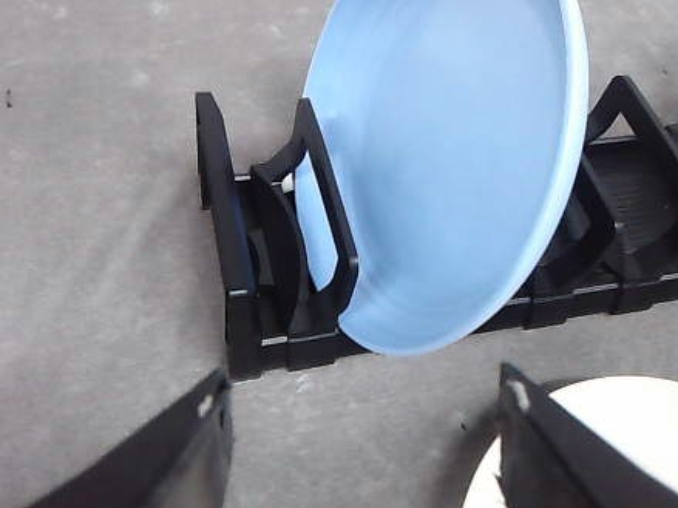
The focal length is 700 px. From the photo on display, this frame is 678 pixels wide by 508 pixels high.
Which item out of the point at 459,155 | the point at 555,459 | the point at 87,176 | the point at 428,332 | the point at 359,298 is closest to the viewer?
the point at 555,459

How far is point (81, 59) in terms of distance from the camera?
1.525 feet

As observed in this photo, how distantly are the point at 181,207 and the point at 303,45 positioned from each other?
6.68 inches

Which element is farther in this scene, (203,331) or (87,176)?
(87,176)

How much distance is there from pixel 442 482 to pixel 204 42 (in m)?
0.332

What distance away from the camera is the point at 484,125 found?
0.988 feet

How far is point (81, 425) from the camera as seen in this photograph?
328 mm

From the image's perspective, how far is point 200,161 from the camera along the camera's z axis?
378 mm

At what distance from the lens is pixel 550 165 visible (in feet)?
0.792

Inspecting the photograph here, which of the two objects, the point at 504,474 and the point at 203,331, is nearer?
the point at 504,474

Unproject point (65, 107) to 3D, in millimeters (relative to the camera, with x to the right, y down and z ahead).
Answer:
(-169, -91, 439)

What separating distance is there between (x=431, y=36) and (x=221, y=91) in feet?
0.581

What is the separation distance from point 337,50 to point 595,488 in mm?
329

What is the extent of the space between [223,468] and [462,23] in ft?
0.841

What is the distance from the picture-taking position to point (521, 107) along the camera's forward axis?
0.279 metres

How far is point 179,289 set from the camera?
374 mm

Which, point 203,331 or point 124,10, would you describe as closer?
point 203,331

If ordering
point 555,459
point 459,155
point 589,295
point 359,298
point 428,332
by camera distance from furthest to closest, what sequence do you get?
1. point 589,295
2. point 359,298
3. point 459,155
4. point 428,332
5. point 555,459

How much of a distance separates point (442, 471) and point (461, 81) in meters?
0.183

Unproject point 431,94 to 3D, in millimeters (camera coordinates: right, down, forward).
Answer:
(45, -77, 336)

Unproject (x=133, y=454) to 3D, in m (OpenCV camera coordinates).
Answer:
(-0.027, 0.026, 0.096)

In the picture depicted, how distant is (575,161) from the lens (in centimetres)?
23.5

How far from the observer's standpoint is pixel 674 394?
343 millimetres
